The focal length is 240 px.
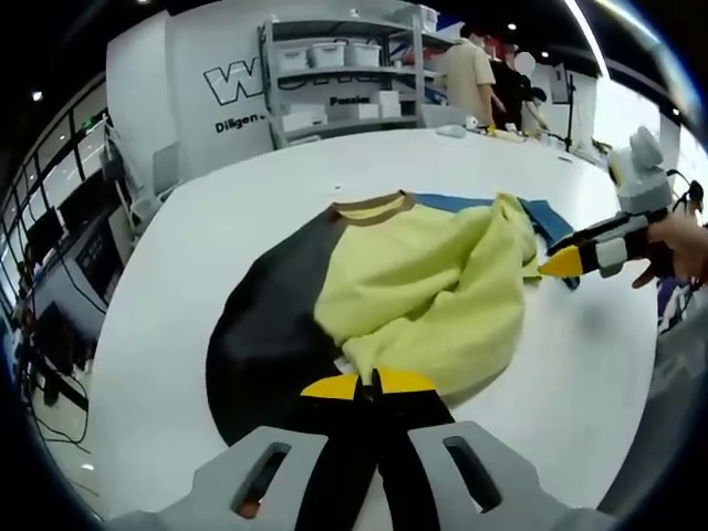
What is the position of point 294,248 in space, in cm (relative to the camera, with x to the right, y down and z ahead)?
(-7.7, -2.1, 27.7)

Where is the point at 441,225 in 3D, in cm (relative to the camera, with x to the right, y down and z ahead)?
(11.2, -5.4, 29.8)

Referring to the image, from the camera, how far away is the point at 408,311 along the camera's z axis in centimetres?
17.4

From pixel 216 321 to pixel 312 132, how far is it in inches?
77.68

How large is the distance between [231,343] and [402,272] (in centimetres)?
14.7

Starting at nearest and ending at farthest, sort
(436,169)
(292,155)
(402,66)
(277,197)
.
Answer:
(277,197)
(436,169)
(292,155)
(402,66)

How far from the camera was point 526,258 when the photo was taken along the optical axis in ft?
0.75

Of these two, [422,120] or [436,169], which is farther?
[422,120]

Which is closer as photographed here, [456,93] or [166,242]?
[166,242]

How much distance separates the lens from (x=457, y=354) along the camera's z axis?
127mm

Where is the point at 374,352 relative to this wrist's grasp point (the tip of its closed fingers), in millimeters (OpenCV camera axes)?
(13, 5, 18)

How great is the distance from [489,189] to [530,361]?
14.57 inches

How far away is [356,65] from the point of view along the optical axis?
61.10 inches

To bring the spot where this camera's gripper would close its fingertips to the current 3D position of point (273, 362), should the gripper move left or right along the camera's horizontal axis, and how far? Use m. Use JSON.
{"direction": "left", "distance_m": 0.057}

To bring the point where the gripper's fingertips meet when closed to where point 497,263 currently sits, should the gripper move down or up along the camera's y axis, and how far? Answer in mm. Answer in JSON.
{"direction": "up", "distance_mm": 52}

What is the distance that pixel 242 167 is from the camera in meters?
0.69

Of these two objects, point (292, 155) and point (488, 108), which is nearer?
point (292, 155)

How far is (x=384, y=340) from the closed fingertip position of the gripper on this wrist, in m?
0.04

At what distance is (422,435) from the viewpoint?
0.06 metres

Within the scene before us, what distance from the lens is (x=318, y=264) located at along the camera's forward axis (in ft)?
0.83

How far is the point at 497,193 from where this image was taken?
0.40m

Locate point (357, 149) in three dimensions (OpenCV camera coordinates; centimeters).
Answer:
(-0.2, -37.0, 69.0)

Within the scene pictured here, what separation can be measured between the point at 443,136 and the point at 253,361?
1.08m

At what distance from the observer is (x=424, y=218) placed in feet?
1.03

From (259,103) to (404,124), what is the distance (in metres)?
1.70

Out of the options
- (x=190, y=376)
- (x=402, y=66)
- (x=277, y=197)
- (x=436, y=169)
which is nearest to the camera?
(x=190, y=376)

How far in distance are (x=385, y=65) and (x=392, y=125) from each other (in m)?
0.84
